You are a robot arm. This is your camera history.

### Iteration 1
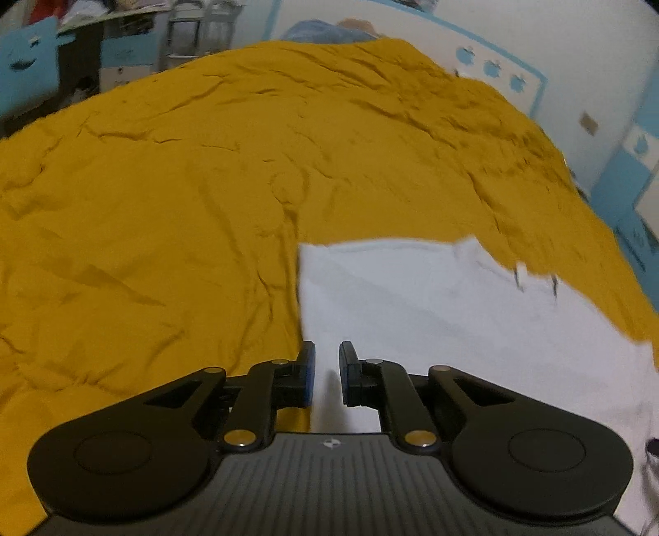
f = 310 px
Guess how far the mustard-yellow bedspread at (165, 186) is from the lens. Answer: 27.6 centimeters
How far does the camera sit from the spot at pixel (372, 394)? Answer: 9.7 centimeters
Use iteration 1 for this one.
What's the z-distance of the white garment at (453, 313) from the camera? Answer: 25.7 centimeters
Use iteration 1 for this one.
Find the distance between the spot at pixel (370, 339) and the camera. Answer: 21.2 centimeters

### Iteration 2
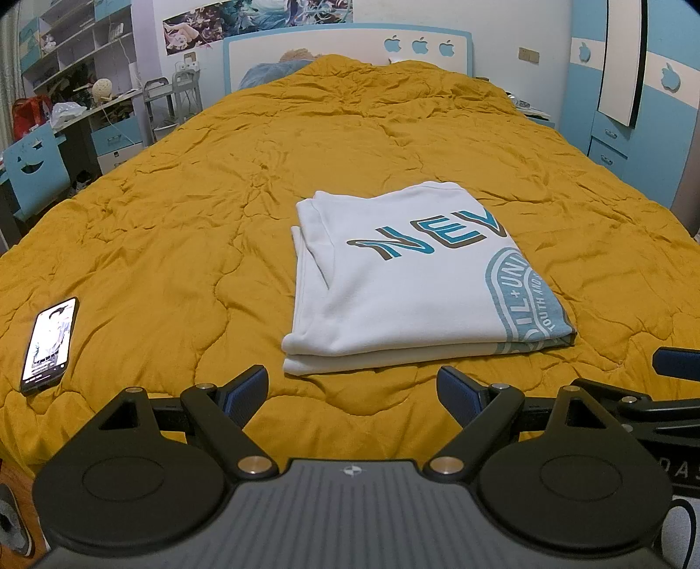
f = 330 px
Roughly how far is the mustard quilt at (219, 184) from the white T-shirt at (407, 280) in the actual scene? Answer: 45.7 centimeters
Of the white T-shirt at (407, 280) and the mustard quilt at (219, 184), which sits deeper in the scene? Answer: the mustard quilt
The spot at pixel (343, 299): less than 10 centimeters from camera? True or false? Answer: false
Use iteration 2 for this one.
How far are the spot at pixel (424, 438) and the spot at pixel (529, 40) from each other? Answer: 241.9 centimeters
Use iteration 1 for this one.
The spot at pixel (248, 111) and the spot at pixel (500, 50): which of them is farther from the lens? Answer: the spot at pixel (500, 50)
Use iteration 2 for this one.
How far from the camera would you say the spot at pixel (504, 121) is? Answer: 100.6 centimeters
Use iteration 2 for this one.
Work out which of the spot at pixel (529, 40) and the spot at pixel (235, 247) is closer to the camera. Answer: the spot at pixel (235, 247)
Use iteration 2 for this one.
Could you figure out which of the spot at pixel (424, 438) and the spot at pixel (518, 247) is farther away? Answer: the spot at pixel (518, 247)
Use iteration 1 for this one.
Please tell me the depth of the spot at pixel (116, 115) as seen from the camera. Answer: 36.1 centimeters
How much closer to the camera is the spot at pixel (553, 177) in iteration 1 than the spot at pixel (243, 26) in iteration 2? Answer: 49.4 centimeters
